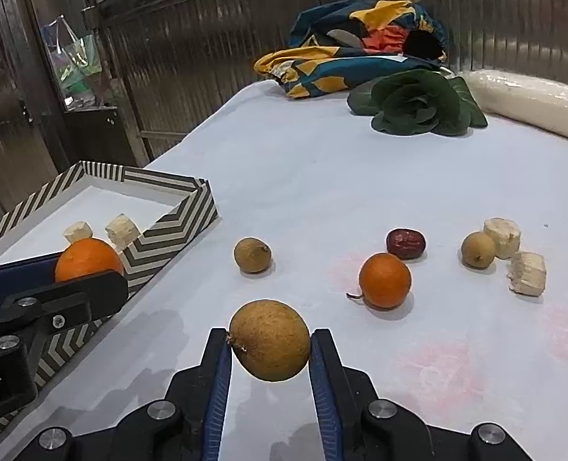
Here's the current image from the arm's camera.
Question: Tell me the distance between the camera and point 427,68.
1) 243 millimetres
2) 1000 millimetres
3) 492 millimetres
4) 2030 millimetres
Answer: 3)

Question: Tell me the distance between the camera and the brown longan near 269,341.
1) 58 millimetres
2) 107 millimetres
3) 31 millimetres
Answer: 2)

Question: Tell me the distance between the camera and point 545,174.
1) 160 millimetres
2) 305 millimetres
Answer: 2)

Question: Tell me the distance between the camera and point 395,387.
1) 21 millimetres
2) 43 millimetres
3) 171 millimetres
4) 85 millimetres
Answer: 3)

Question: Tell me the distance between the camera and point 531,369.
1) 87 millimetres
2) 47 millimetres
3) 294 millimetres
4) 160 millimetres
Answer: 4)

